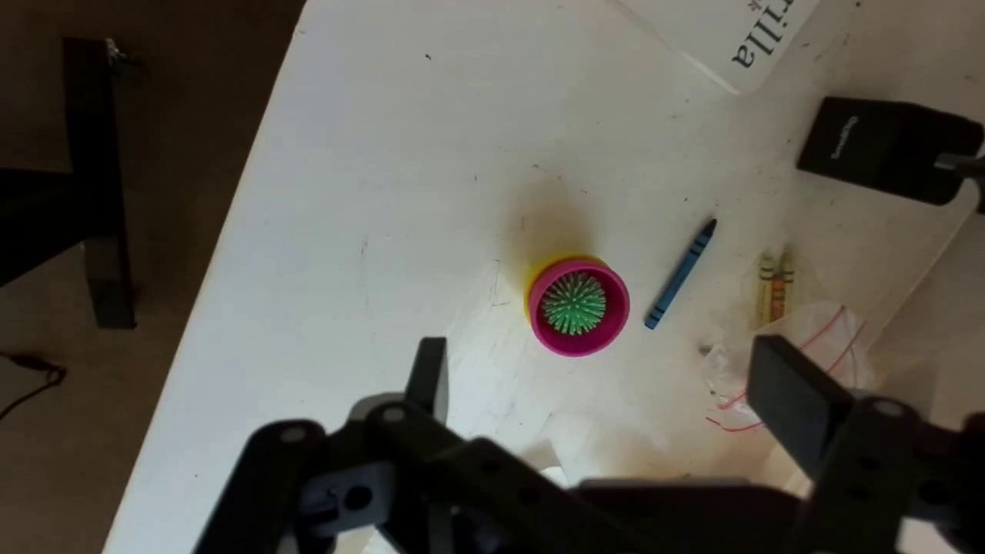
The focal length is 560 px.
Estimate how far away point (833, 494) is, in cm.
8.4
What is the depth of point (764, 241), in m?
0.39
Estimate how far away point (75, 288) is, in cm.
127.9
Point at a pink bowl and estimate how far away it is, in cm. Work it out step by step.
Position in the image: (571, 345)
Edge pixels: (531, 325), (625, 287)
Span in pixels = √((625 − 531)² + (325 − 287)²) = 101 px
Real span ≈ 5.9 cm
Distance from the camera = focal length × real span ÷ span in pixels = 560 × 5.9 ÷ 101 = 32.7 cm
